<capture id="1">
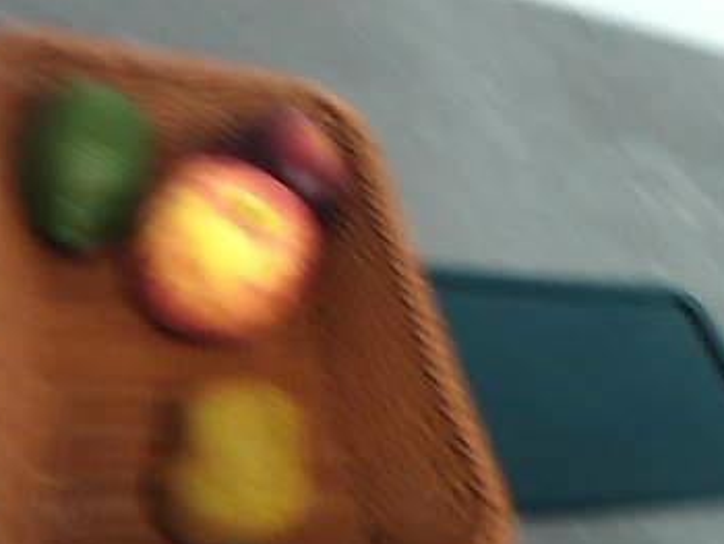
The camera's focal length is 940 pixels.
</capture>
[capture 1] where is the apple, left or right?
left
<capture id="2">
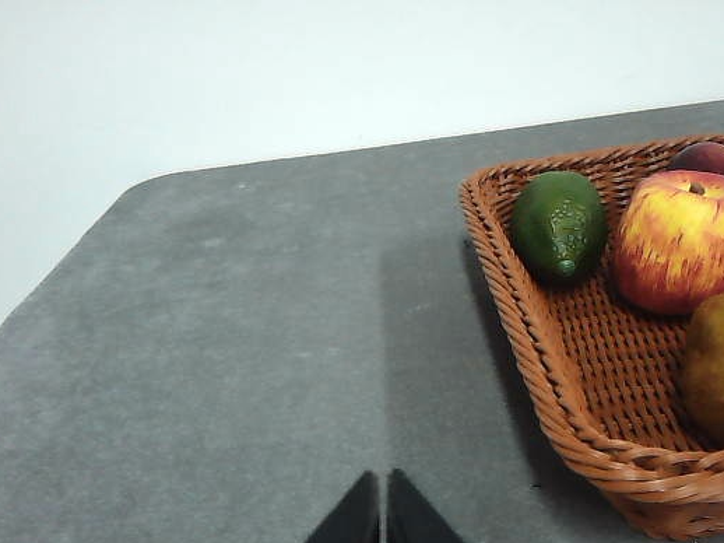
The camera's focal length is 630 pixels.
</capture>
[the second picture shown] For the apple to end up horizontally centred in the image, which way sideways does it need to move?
left
